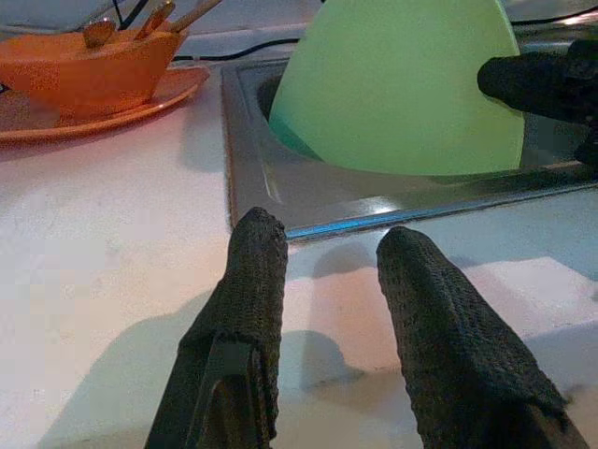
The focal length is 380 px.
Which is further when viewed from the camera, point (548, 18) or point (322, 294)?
point (548, 18)

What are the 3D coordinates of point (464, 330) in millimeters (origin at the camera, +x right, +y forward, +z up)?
(27, 63, -17)

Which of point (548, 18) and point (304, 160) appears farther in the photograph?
point (548, 18)

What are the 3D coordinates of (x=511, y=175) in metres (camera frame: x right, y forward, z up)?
(0.103, 0.184, 0.026)

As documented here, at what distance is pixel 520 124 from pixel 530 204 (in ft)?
0.151

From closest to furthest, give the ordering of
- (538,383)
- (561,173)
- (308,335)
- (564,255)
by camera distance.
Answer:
(538,383)
(308,335)
(564,255)
(561,173)

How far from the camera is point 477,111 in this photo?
19.8 cm

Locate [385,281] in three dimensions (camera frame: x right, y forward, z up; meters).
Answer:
(0.021, 0.095, -0.013)

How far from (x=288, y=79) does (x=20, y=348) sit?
240 millimetres

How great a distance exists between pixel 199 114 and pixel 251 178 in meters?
0.157

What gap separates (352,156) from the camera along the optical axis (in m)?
0.237

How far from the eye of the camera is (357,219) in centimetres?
16.5

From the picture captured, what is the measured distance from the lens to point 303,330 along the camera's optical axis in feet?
0.401

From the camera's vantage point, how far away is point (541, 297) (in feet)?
0.428

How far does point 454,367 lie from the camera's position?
0.199ft

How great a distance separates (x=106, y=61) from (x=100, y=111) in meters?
0.059

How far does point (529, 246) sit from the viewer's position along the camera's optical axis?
15.3 cm

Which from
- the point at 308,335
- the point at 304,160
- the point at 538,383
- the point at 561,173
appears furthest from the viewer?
the point at 304,160

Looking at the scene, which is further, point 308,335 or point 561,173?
point 561,173

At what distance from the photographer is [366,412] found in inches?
4.06

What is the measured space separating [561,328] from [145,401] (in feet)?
0.430

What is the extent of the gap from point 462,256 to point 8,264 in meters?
0.196

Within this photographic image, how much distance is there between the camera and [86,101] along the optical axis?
12.66 inches
